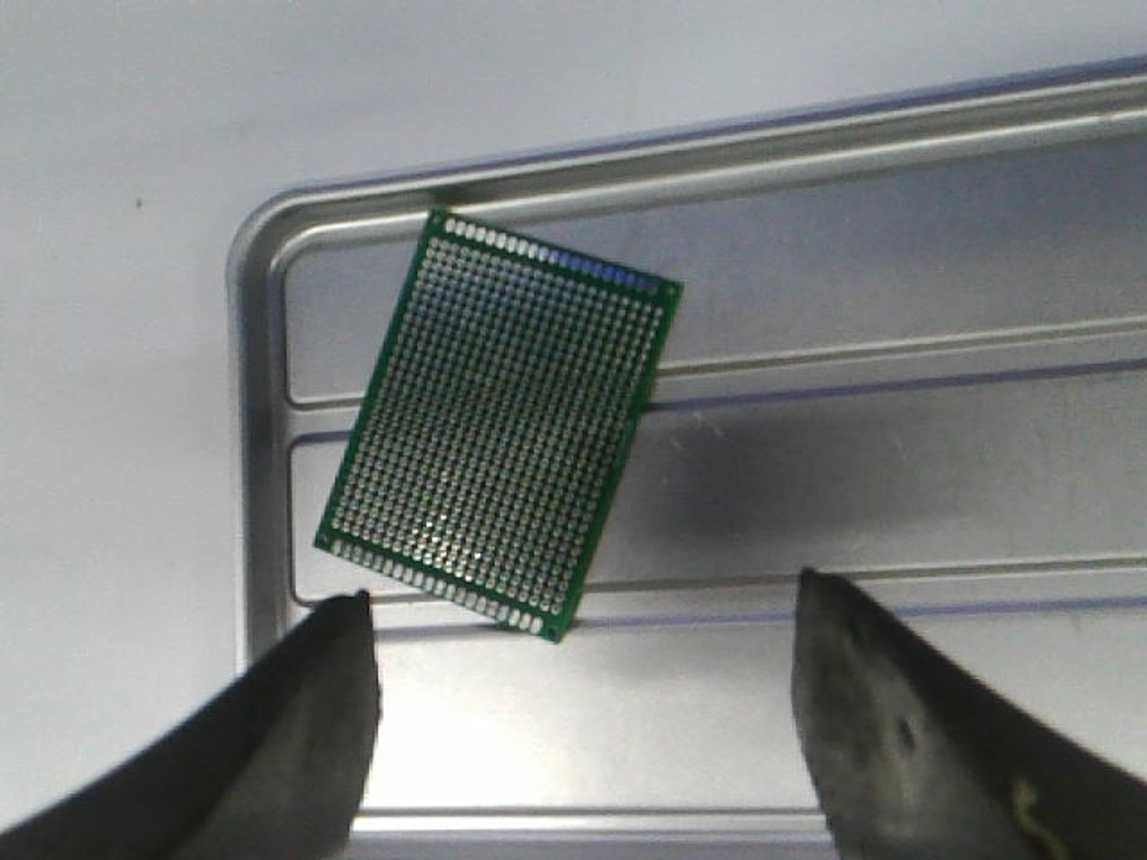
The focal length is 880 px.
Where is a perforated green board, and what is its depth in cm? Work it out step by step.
Pixel: (499, 439)
Endpoints: (437, 596), (558, 246)
Size in the image = sqrt((558 - 437)**2 + (596 - 246)**2) = 370 px
Real size ~ 7.9 cm
Depth = focal length * real size / size in the image = 880 * 7.9 / 370 = 18.8 cm
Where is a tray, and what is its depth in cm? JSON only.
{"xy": [896, 235], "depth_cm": 17.3}
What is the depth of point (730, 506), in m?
0.18
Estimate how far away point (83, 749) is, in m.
0.20
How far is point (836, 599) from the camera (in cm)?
10.5
